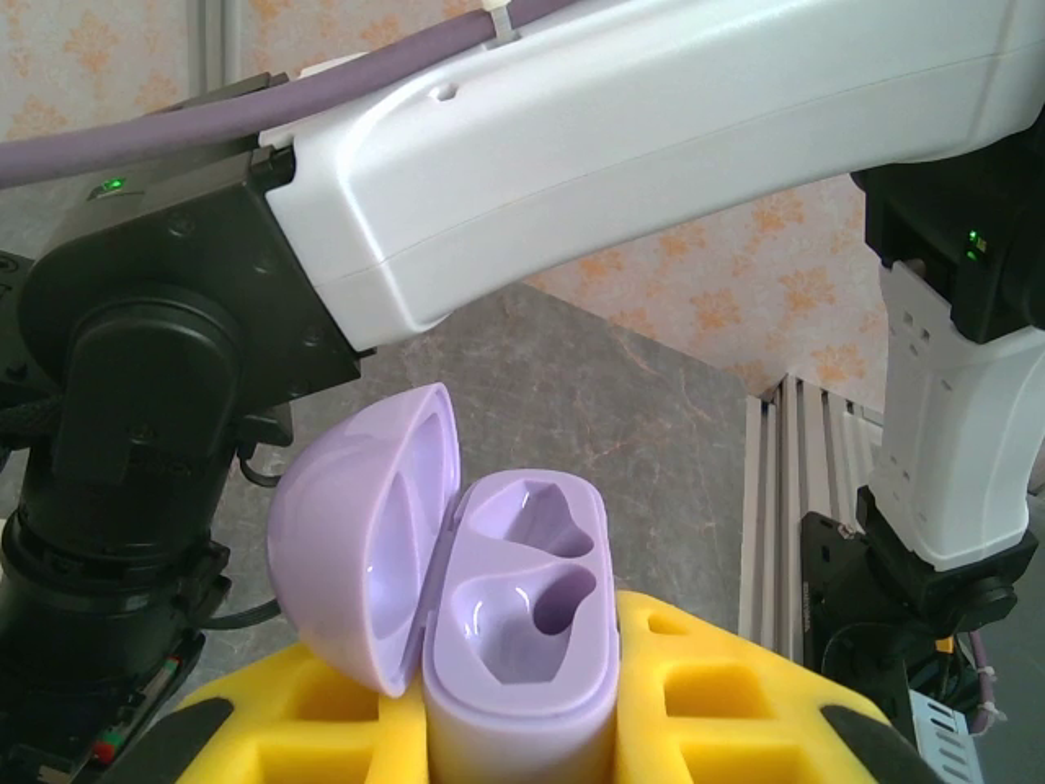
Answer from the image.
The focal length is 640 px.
Query: Right or left? Which way must the lid located at x=361, y=505 be moved for it to appear horizontally centred in the photo?
Result: right
Query: Is the 0.9 cm finger gap too small to fit the lid located at x=361, y=505?
Result: yep
